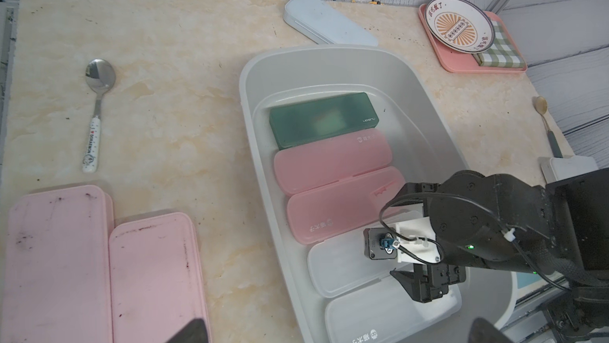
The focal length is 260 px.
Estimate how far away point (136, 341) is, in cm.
28.4
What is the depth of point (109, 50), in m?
0.422
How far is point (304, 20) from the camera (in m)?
0.523
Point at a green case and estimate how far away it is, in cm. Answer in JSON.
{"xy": [323, 122], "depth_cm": 45.2}
